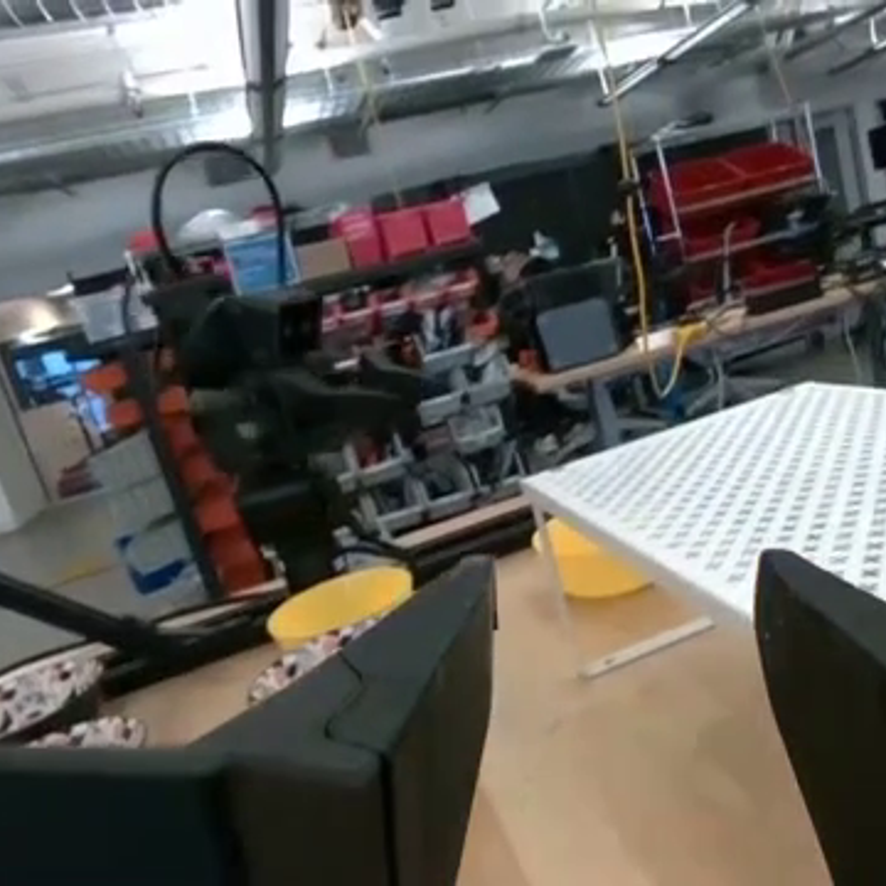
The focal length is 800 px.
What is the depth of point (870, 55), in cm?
509.9
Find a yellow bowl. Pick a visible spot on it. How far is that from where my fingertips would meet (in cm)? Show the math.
Where the fingertips would meet: pixel (620, 585), depth: about 10.9 cm
Yellow bowl: pixel (360, 594), depth: about 63.4 cm
Ahead = object depth - fingertip depth = 63.4 - 10.9 = 52.5 cm
Right of the fingertips: about -15.5 cm
Down from the fingertips: about 9.7 cm
Distance = sqrt(ahead^2 + right^2 + down^2) = sqrt(52.5^2 + (-15.5)^2 + 9.7^2) = 55.6 cm
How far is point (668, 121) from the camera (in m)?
5.136
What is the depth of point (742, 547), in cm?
31.0
